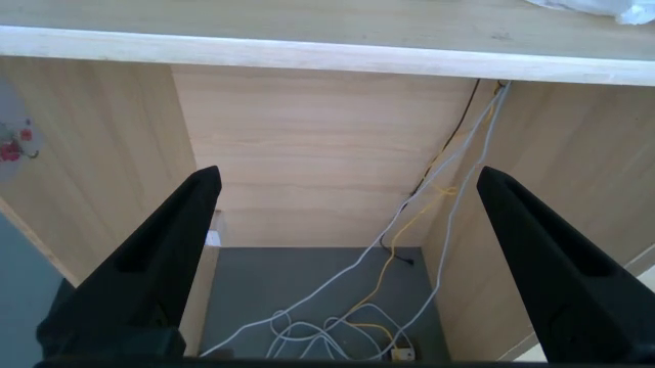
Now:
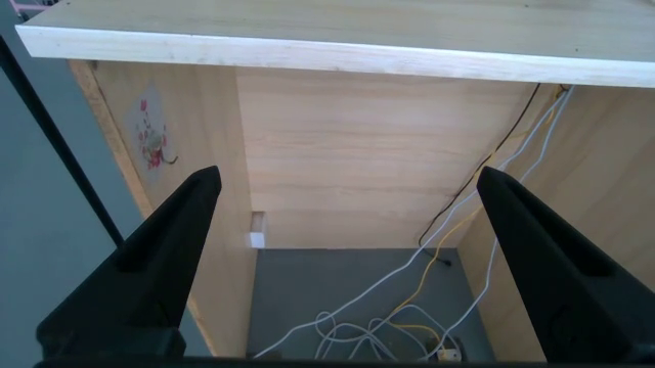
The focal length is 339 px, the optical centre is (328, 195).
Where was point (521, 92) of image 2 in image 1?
[462, 88]
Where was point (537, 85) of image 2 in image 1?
[477, 81]
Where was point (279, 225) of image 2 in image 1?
[237, 222]
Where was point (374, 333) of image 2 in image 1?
[328, 332]
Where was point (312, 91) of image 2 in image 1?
[249, 88]
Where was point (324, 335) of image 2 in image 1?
[278, 334]
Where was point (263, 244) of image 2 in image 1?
[219, 243]
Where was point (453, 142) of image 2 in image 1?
[401, 140]
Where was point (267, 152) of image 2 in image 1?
[214, 150]
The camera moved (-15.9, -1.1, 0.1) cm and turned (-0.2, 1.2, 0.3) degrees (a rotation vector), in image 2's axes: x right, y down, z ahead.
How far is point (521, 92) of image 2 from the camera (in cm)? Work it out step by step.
Match in image 1: (462, 88)
Lens distortion: small
With the camera's turn undone = (462, 88) rotated by (0.2, -1.2, -0.3) degrees = (453, 87)
Parallax in x = 453 - 521 = -68 px
Pixels from centre = 453 - 328 = 125 px
Depth = (focal length * move right - pixels from centre * move ahead) / parallax = (339 * (-15.9) - 125 * 0.1) / (-68) = (-5390.1 - 12.5) / (-68) = -5402.6 / (-68) = 79.5 cm
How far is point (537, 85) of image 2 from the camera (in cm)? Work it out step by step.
Match in image 1: (477, 81)
Lens distortion: small
With the camera's turn undone = (477, 81) rotated by (0.2, -1.2, -0.3) degrees = (468, 80)
Parallax in x = 468 - 537 = -69 px
Pixels from centre = 468 - 328 = 140 px
Depth = (focal length * move right - pixels from centre * move ahead) / parallax = (339 * (-15.9) - 140 * 0.1) / (-69) = (-5390.1 - 14) / (-69) = -5404.1 / (-69) = 78.3 cm
